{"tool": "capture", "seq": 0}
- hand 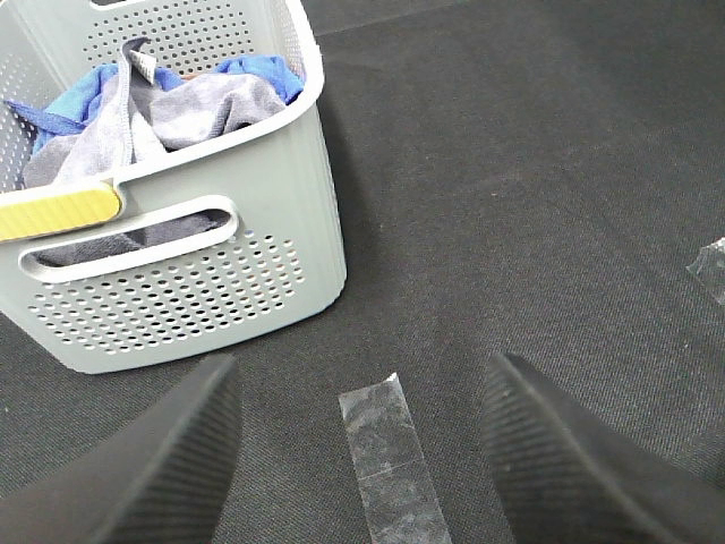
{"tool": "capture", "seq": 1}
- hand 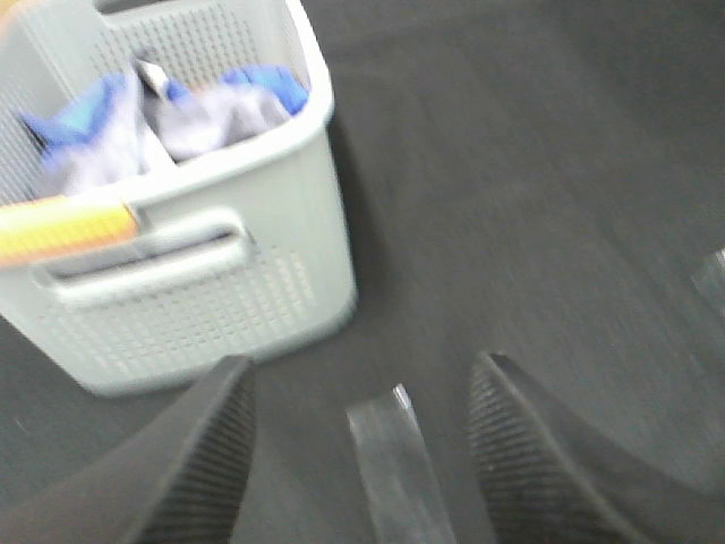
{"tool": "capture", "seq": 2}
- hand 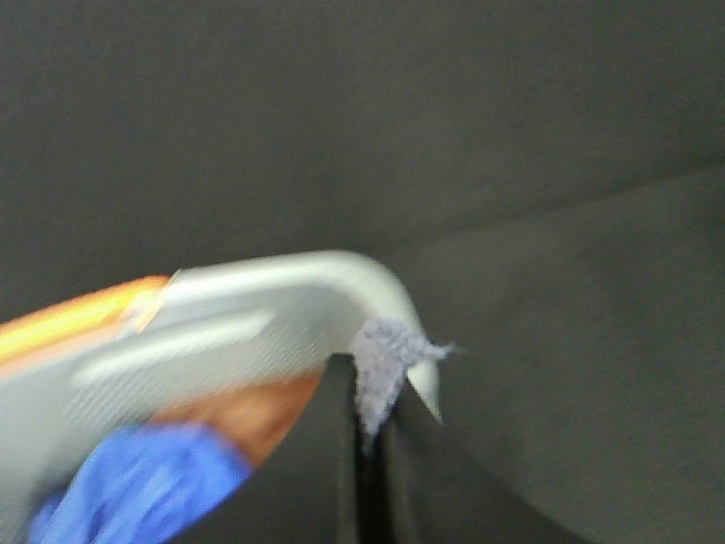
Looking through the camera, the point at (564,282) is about 54.4 centimeters away.
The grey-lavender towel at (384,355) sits 10.9 centimeters from the camera.
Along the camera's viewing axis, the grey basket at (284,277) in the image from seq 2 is 29.0 centimeters out.
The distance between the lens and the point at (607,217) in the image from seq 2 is 58.0 centimeters.
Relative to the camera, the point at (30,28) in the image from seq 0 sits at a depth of 53.7 centimeters.
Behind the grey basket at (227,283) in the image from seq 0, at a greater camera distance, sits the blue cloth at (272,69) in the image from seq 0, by 16.1 centimeters.
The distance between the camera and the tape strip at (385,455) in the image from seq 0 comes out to 36.5 centimeters.
